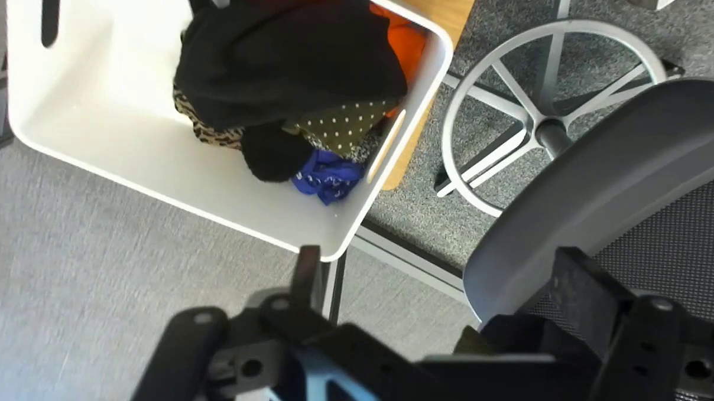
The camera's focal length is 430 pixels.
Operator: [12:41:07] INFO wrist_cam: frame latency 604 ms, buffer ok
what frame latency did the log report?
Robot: 604 ms
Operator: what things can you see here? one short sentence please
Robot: a white bin with some cloths in it, an office-type chair with a round metal ring at its base, and parts of a black gripper.
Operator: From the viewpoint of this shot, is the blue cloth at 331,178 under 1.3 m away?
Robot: yep
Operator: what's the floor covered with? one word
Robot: carpet
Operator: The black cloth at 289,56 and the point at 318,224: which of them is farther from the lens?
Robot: The point at 318,224 is the more distant one.
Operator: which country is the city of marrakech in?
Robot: marrakech is in morocco.
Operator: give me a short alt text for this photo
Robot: bin of cloths beside a chair, seen from above
